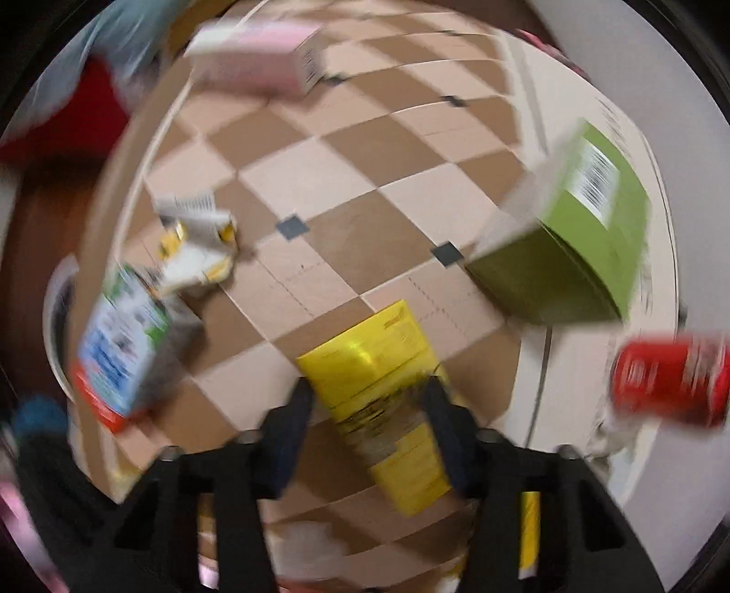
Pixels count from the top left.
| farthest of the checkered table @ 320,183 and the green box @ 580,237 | checkered table |
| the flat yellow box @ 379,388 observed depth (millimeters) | 132 |
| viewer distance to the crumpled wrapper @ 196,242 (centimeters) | 13.0 |
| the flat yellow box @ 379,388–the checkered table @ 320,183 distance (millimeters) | 117 |
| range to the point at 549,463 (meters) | 0.064 |
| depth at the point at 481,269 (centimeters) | 13.9 |
